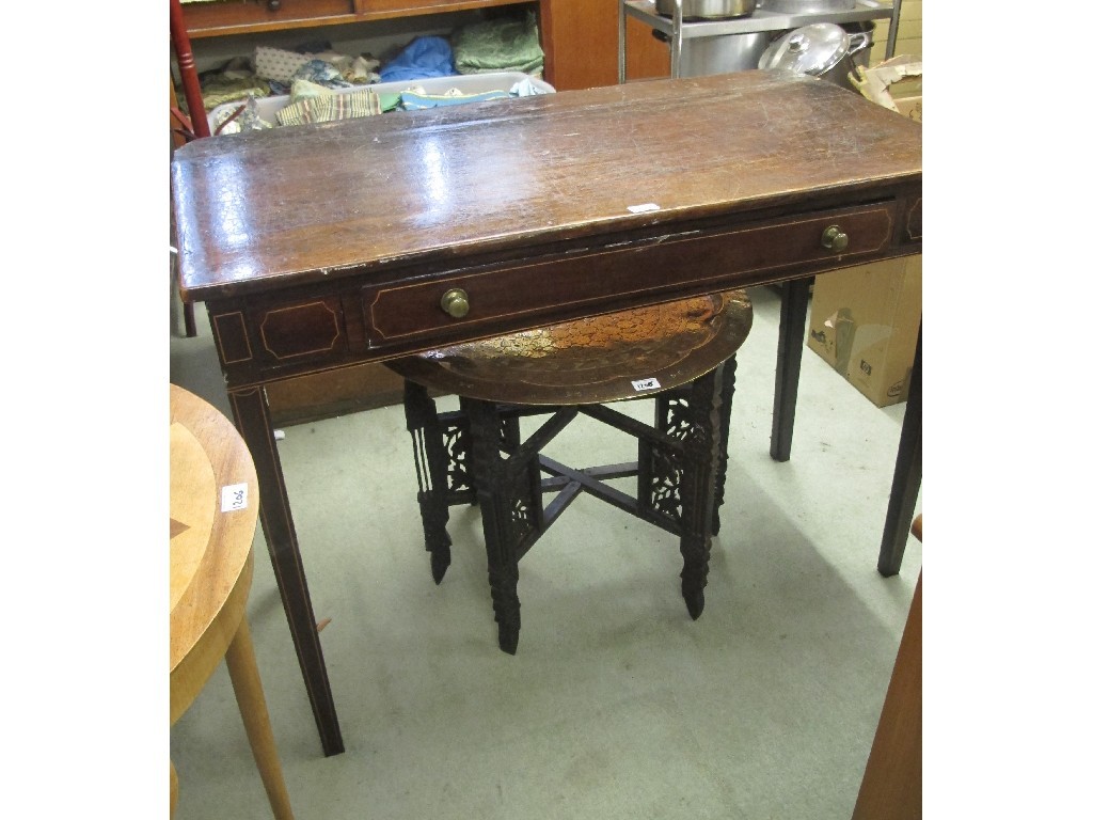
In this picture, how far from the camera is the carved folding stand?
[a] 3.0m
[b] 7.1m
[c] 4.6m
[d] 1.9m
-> d
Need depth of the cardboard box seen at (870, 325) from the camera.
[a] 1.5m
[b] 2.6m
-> b
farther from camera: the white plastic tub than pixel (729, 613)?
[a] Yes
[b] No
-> a
